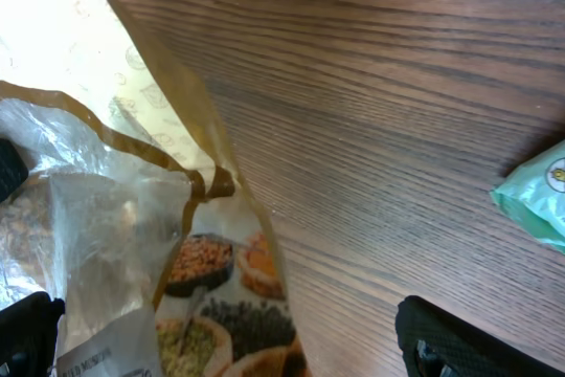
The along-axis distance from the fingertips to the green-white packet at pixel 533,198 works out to 0.044 m.
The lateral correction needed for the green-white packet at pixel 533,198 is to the right.
